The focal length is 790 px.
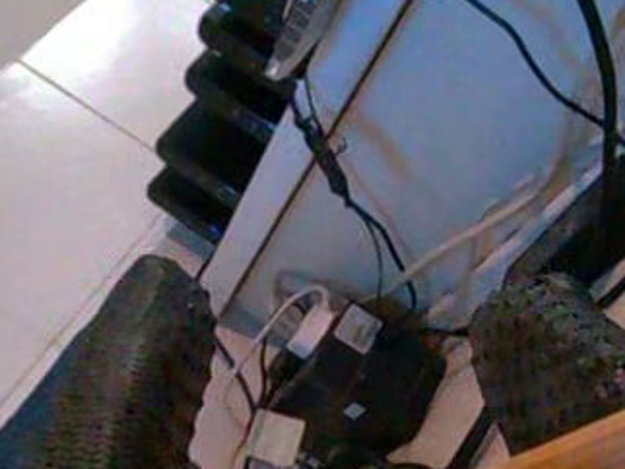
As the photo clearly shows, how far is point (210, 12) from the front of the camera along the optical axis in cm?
62.9

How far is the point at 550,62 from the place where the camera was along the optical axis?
1.489 feet

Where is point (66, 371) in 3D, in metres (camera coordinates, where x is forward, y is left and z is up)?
(0.074, 0.024, -0.013)

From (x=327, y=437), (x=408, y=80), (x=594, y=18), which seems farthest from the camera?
(x=327, y=437)

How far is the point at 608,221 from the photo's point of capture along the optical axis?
46.4 cm

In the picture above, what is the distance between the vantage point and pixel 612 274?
1.533 ft

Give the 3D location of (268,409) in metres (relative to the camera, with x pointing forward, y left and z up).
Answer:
(0.688, 0.039, -0.156)

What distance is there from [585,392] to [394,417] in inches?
22.30

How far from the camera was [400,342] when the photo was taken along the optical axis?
668 millimetres

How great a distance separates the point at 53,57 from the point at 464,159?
0.67m

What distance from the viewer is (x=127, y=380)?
0.07 meters

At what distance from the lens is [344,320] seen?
0.67 meters

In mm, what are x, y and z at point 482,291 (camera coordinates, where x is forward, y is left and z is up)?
(616, -134, -45)

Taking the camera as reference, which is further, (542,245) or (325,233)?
(325,233)

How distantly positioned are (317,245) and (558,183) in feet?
0.86

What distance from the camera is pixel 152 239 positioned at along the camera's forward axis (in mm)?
915

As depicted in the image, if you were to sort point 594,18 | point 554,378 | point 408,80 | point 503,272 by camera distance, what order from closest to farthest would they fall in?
point 554,378
point 594,18
point 408,80
point 503,272

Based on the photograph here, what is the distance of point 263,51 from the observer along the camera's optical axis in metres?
0.61

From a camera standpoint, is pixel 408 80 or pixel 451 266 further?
pixel 451 266

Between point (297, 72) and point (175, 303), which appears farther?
point (297, 72)

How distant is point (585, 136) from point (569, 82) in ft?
0.13

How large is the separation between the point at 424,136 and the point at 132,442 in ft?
1.62

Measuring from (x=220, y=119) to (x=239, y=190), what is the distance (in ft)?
0.26
